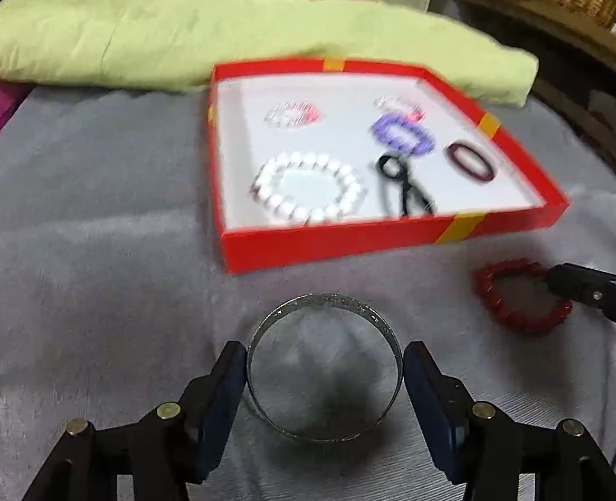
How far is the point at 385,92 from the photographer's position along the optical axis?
332mm

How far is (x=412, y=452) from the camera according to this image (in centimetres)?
11.4

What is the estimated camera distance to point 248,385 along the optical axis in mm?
126

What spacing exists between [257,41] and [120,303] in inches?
12.35

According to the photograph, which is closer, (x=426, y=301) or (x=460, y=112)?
(x=426, y=301)

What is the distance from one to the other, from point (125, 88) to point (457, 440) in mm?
431

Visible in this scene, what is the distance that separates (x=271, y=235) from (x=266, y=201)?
0.164 feet

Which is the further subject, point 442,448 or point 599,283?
point 599,283

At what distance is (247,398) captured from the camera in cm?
12.5

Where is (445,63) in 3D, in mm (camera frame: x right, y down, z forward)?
(187, -263, 367)

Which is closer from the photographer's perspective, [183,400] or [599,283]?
[183,400]

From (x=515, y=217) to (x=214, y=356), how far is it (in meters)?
0.207

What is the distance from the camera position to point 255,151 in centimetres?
23.3

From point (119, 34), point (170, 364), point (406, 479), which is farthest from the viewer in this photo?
point (119, 34)

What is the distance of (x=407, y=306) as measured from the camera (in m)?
0.161

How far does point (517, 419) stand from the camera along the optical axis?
0.120m

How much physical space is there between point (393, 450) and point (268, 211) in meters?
0.145

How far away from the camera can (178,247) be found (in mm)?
177

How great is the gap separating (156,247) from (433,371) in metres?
0.158

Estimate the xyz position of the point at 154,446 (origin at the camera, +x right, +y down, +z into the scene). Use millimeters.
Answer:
(-37, 46, 60)

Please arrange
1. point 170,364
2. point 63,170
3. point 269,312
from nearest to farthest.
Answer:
1. point 170,364
2. point 269,312
3. point 63,170

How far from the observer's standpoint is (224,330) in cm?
14.6

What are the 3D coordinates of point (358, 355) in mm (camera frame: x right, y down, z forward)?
(23, 48, 142)
